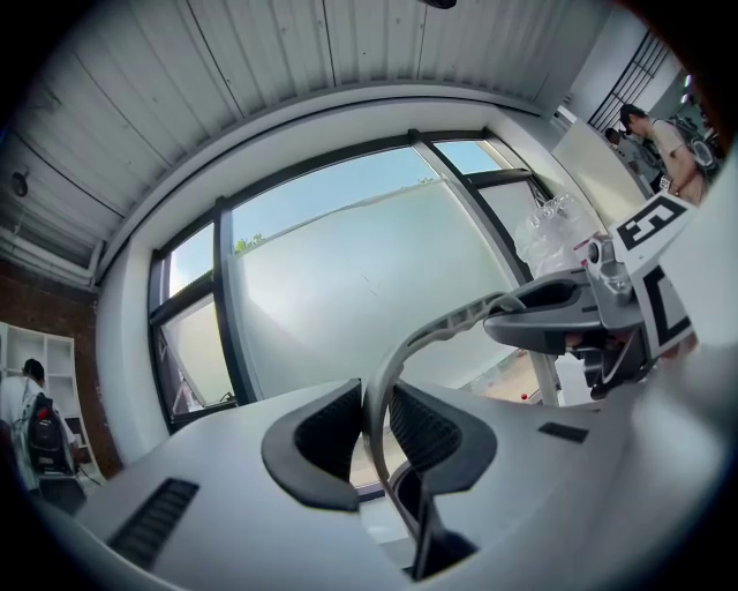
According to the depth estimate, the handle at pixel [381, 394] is 8.4 cm from the camera.
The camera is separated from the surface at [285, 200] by 108.3 cm.
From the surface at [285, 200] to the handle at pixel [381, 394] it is 137.4 cm.
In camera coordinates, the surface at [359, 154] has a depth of 113.5 cm.
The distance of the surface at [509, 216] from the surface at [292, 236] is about 146.6 cm.
